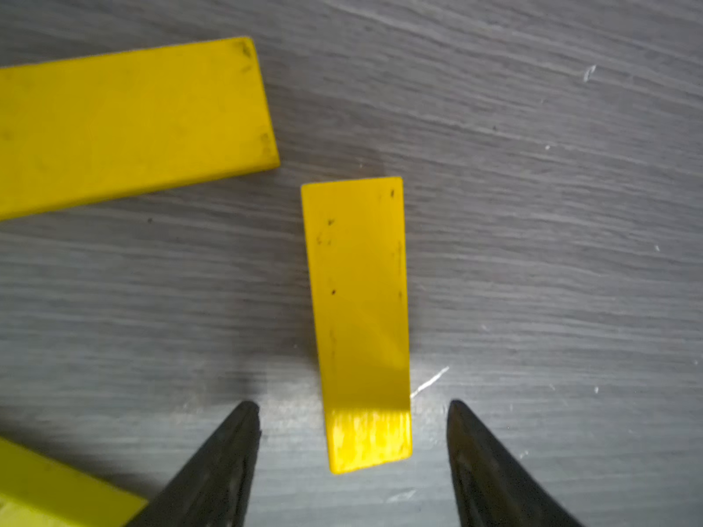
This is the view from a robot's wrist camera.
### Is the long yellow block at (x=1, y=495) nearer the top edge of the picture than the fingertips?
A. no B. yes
A. no

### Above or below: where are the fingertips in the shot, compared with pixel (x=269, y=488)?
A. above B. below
A. above

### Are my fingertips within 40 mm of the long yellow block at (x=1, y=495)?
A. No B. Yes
A. No

